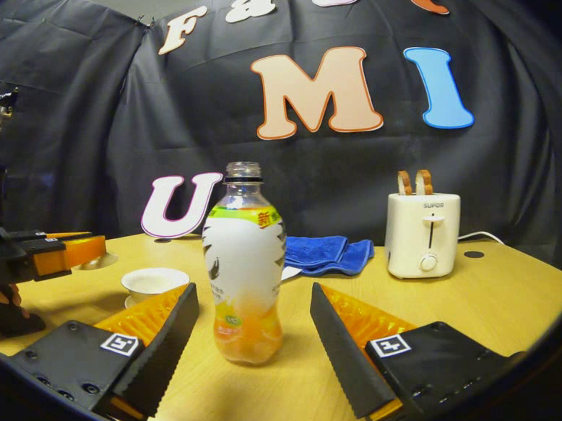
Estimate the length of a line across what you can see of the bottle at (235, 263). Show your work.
Real span ≈ 6.2 cm
Edges: (205, 263), (284, 263)
Span in pixels = 284 - 205 = 79 px
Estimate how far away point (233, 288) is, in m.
0.163
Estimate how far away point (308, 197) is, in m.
0.664
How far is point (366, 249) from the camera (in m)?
0.520
